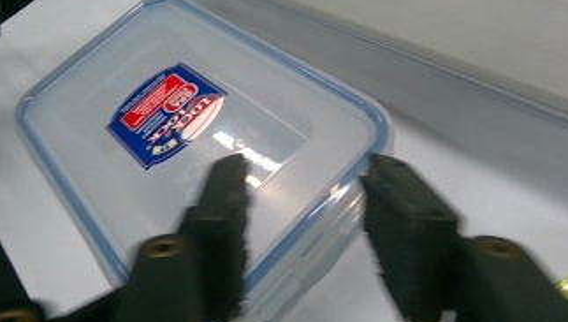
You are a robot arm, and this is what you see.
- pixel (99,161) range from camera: 17.8cm.
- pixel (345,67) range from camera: 26.4cm.
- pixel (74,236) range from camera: 24.6cm.
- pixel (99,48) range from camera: 22.7cm.
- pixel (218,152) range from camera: 16.1cm.
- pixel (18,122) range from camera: 20.9cm.
